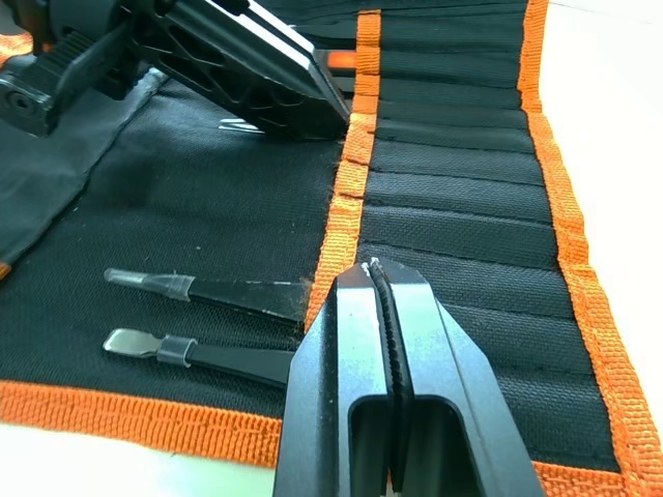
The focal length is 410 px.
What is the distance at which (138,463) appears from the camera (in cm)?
8.5

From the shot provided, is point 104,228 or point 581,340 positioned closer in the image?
point 581,340

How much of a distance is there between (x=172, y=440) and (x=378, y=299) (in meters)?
0.054

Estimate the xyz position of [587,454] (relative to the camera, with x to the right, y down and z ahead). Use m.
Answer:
(0.053, 0.044, 0.083)

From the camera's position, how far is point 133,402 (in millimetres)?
89

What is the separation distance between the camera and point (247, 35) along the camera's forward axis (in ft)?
0.397

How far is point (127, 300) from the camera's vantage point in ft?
0.354

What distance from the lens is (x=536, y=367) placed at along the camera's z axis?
9.4 centimetres

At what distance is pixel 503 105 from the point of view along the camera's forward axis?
0.520 ft

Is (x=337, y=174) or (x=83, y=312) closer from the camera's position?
(x=83, y=312)

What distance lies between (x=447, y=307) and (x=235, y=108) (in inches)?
3.67

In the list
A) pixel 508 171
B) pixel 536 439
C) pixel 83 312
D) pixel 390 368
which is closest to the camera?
pixel 390 368

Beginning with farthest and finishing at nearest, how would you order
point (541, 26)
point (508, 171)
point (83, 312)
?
1. point (541, 26)
2. point (508, 171)
3. point (83, 312)

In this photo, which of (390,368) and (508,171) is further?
(508,171)

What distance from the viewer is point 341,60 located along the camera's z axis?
173 millimetres

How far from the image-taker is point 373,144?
146 millimetres

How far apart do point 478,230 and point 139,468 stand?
105mm

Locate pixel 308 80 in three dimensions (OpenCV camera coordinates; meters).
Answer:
(-0.007, -0.051, 0.126)

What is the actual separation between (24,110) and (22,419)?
0.075 m

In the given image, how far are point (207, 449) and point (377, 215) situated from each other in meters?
0.077

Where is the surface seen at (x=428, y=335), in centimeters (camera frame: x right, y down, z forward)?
(1.6, 1.5, 6.8)

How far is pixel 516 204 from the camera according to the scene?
0.411ft

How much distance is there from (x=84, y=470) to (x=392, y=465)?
2.63 inches
